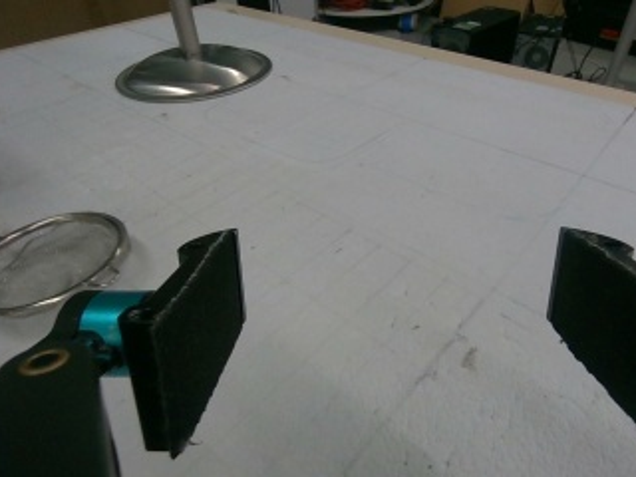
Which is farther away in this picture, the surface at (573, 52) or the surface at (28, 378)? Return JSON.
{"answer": "surface at (573, 52)"}
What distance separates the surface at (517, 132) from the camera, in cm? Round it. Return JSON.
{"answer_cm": 30}
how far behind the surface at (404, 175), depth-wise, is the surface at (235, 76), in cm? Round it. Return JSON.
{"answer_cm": 14}
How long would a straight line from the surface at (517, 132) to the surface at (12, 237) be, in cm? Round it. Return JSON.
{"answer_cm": 32}
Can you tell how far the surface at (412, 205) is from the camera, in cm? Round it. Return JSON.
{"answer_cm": 24}
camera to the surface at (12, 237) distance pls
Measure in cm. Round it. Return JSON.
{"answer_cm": 24}
